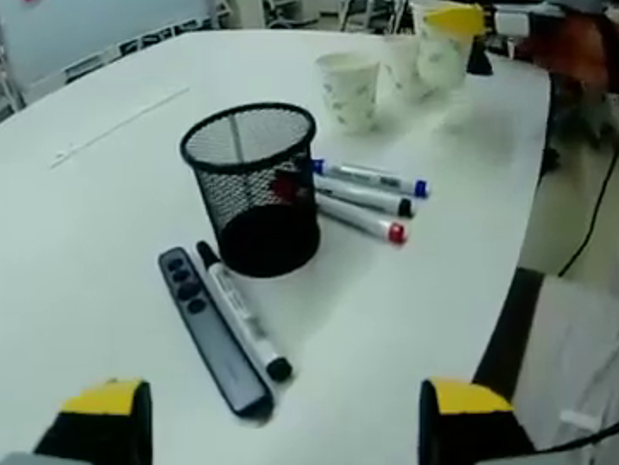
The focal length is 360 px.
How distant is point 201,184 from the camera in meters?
0.219

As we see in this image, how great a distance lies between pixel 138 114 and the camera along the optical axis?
1.803 ft

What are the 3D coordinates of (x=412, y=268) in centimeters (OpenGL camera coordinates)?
(7.5, -2.7, -25.4)

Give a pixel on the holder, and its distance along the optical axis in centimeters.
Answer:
[251, 187], 20.5 centimeters

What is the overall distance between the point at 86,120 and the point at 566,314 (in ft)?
2.693

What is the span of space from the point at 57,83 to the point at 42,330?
47.30 inches

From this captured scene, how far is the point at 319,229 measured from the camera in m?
0.295

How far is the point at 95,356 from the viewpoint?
0.710 ft

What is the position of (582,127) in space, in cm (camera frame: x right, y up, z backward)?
(185.5, 65.9, -184.2)

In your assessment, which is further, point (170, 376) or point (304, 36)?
point (304, 36)

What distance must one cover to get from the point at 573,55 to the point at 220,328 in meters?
0.401

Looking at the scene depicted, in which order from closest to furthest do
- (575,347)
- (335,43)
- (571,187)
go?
(575,347) → (335,43) → (571,187)

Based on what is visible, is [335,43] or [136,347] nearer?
[136,347]

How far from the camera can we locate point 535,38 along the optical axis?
0.284 meters

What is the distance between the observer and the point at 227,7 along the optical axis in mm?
3503

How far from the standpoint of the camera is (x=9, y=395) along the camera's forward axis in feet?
0.603

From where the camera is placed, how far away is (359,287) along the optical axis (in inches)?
9.73

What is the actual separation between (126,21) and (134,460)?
150.0cm
